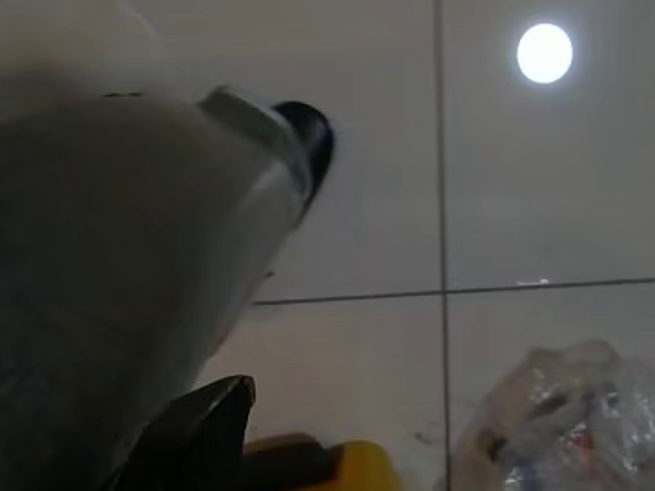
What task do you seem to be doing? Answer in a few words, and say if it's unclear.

Unclear, perhaps handling items on the floor

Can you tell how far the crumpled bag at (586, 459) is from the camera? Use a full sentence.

The estimated depth of the crumpled bag at (586, 459) from the camera is 59 centimeters.

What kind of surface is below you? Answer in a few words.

Glossy, pale square tiles

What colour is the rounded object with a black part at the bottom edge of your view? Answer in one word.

Yellow

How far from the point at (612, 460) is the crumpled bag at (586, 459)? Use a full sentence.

The real-world distance between the crumpled bag at (586, 459) and the point at (612, 460) is approximately 2 centimeters.

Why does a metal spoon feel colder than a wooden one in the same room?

Metal conducts heat away from your hand faster than wood does.

